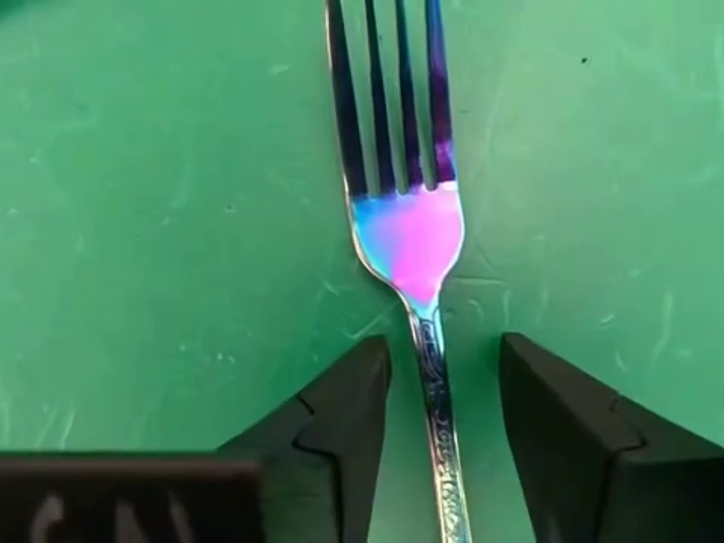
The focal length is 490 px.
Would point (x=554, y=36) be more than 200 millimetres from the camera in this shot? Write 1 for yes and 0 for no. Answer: 0
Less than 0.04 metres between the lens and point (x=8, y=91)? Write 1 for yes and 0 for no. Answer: 0
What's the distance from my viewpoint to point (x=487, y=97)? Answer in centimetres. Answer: 9.5
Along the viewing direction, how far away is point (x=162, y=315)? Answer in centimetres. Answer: 10.1
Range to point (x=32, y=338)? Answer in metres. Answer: 0.101
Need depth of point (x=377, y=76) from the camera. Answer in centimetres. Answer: 9.6
